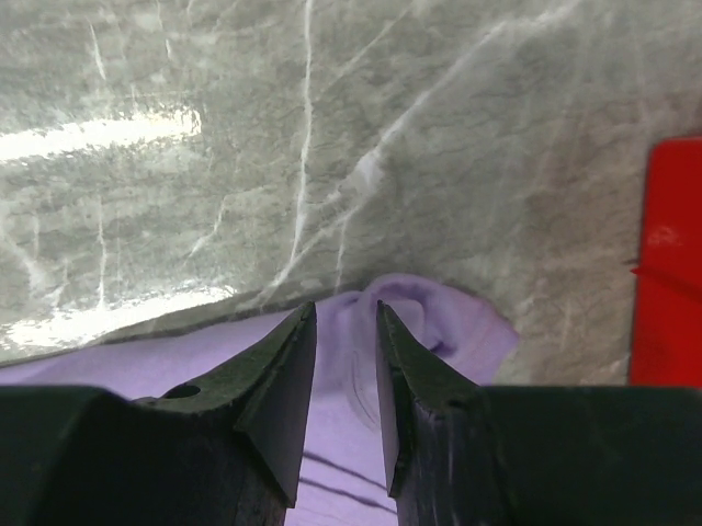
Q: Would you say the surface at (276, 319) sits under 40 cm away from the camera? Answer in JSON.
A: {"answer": true}
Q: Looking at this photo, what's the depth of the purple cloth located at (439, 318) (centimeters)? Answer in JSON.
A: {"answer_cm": 18.9}
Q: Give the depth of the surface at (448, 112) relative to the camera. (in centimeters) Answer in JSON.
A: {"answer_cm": 17.9}
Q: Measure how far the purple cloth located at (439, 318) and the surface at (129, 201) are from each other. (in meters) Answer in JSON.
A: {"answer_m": 0.136}
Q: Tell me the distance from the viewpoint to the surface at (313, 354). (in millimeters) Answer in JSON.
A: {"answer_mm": 142}
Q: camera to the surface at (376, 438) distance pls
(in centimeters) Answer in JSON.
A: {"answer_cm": 21.4}
